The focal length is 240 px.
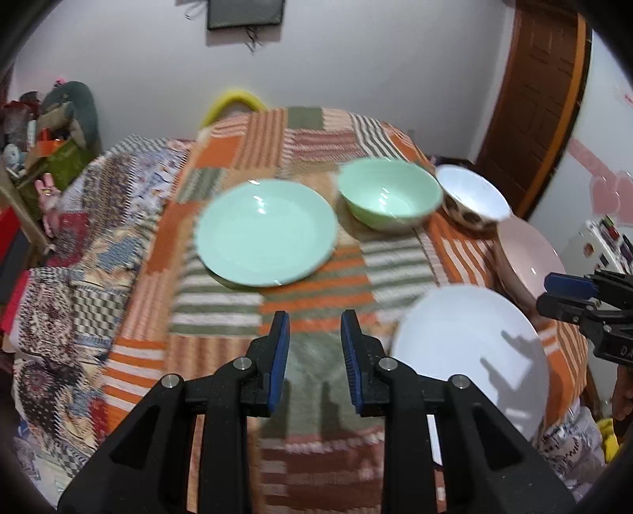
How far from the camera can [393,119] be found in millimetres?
1516

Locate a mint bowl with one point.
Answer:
(390,198)

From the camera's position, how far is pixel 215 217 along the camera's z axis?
31.6 cm

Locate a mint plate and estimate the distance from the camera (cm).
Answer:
(265, 231), 32.2 cm

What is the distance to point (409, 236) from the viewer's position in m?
0.304

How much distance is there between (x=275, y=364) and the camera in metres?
0.079

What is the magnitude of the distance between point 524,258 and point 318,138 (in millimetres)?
571

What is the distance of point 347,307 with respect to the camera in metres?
0.246

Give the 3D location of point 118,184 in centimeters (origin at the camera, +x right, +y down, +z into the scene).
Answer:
(-62.6, -22.5, 55.0)

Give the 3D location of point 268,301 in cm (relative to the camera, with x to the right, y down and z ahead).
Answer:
(-5.2, 4.9, 25.4)

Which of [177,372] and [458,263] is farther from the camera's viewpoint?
[458,263]

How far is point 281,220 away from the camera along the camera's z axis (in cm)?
33.6

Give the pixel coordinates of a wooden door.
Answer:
(530, 99)

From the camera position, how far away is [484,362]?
0.632ft

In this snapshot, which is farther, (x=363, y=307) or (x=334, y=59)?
(x=334, y=59)

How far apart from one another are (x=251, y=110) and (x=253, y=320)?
138.4cm

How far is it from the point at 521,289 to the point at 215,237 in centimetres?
38.6

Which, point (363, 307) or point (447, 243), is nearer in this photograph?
point (363, 307)

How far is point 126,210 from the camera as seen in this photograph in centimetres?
54.8

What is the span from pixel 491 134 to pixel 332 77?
1543 millimetres
